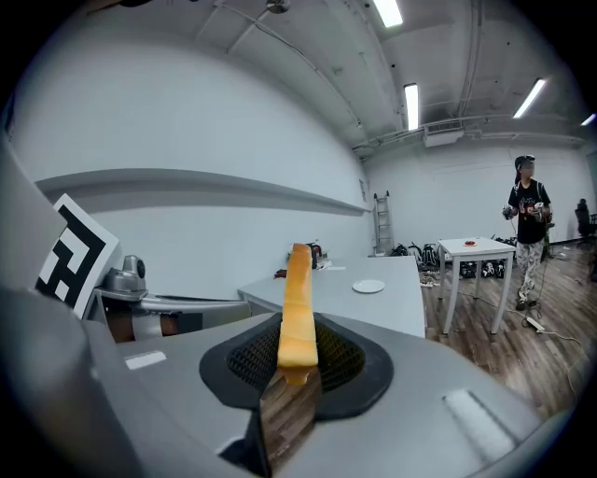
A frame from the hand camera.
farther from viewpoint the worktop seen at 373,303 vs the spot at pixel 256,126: the spot at pixel 256,126
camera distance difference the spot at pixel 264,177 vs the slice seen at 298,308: 86.1 centimetres
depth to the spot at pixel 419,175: 252.9 centimetres
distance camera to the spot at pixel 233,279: 87.2 centimetres
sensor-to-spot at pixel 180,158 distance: 55.0 centimetres
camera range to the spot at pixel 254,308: 90.6 centimetres
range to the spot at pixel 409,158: 261.9 centimetres
